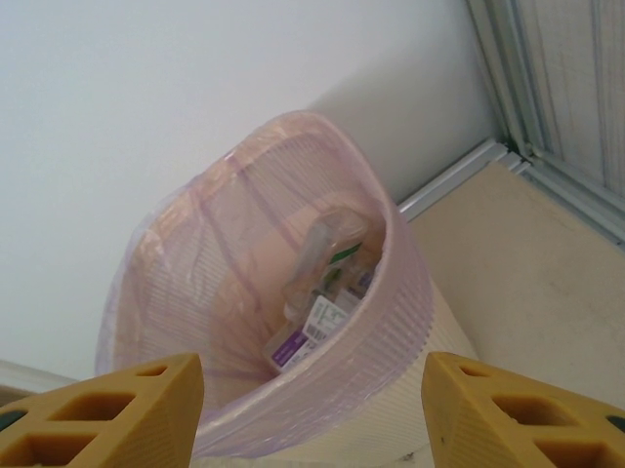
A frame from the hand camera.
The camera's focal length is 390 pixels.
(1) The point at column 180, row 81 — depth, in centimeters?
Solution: 46.4 cm.
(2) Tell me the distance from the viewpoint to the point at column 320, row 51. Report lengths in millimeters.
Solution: 487 mm.
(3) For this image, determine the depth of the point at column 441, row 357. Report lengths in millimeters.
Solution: 87 mm.
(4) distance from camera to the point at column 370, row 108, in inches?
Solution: 22.0 in.
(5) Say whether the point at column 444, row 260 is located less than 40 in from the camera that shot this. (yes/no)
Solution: Yes.
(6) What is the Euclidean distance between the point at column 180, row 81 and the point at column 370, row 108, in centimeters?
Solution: 26.4 cm.
